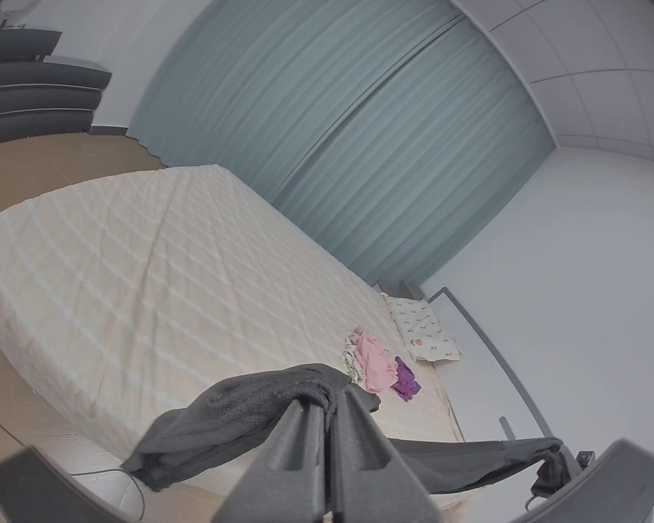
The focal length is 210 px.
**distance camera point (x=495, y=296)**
Measured from the camera, point (x=495, y=296) is 1.32 meters away.

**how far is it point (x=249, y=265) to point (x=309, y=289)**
Measured point to point, point (x=249, y=265) and point (x=309, y=289) are 0.31 meters apart.

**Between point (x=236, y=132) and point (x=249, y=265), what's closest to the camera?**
In this photo, of point (x=236, y=132) and point (x=249, y=265), the one closer to the camera is point (x=249, y=265).

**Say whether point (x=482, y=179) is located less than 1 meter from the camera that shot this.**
No

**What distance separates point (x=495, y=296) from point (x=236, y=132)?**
The 3D distance between point (x=495, y=296) and point (x=236, y=132) comes to 2.40 meters.

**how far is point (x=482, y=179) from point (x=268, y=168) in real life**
Between point (x=268, y=168) and point (x=482, y=179), the distance is 1.94 meters.

